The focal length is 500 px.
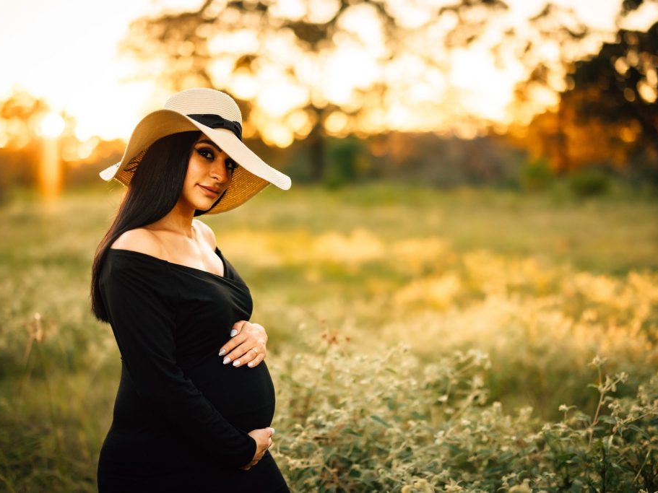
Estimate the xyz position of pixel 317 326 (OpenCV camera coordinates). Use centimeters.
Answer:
(-13, 87, 539)

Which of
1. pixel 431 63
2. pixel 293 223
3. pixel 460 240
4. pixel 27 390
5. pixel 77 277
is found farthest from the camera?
pixel 431 63

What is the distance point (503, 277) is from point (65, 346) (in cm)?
668

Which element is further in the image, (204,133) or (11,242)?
(11,242)

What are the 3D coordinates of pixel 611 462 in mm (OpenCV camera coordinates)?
(1399, 1070, 2466)

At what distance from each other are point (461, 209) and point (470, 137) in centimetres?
1052

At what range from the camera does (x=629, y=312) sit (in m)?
5.96

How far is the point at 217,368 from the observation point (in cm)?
189

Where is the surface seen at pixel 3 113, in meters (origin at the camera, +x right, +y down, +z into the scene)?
(-17.82, -7.29, 27.19)

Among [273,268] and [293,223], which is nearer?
[273,268]

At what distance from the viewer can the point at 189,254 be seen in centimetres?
192

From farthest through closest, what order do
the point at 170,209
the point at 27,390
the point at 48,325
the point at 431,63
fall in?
the point at 431,63 → the point at 27,390 → the point at 48,325 → the point at 170,209

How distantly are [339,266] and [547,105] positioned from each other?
6253 mm

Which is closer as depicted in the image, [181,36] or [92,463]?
[92,463]

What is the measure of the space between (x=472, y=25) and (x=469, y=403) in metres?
12.0

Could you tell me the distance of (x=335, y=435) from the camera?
8.72 feet

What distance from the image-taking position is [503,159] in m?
28.7

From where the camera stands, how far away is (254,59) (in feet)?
88.3

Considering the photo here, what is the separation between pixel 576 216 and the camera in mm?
16138

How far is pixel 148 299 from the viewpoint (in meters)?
1.62

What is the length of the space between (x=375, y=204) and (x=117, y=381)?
18225 millimetres

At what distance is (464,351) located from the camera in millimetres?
5009

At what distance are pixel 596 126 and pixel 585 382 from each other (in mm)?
6798
